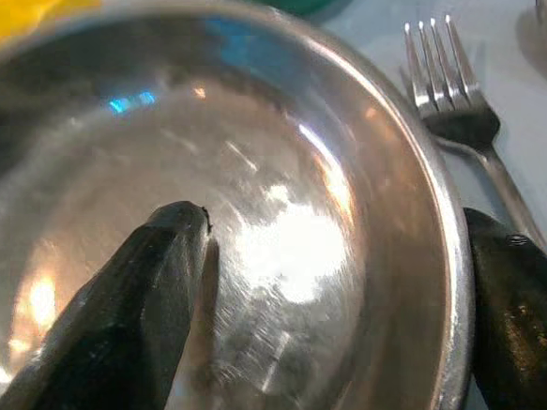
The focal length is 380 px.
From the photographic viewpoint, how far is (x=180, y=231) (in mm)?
82

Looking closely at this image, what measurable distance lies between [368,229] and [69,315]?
7.3 centimetres

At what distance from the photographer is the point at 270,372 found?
100 mm

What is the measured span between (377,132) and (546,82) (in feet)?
0.236

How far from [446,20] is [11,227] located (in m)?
0.173

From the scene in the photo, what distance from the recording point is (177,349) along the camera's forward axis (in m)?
0.080

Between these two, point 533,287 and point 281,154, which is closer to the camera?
point 533,287

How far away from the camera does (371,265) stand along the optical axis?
102 millimetres

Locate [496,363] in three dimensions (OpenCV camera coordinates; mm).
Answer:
(40, 28, 68)

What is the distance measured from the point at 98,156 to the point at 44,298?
0.052 m

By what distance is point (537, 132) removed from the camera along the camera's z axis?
4.52 inches

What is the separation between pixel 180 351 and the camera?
82 millimetres

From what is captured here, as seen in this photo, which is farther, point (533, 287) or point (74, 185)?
point (74, 185)

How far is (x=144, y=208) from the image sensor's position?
13.3 centimetres

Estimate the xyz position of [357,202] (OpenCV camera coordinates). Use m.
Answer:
(0.024, -0.001, 0.108)

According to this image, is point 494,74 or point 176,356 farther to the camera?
point 494,74

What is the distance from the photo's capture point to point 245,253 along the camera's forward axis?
115 millimetres
